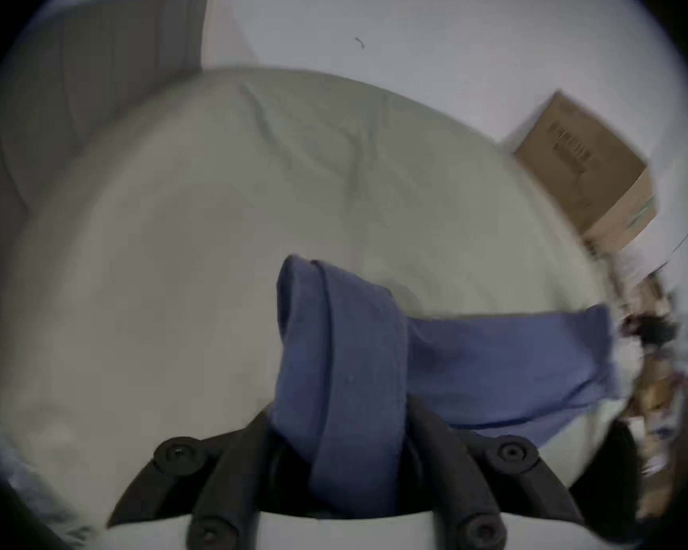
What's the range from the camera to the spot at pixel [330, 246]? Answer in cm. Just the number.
21.7
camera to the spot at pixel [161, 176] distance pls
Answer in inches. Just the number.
8.7
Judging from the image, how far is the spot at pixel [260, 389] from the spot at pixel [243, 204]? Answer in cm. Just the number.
18.5
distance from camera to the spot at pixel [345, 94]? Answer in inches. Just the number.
22.2
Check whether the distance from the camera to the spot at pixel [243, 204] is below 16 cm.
no
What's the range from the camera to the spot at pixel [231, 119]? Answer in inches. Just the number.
12.9
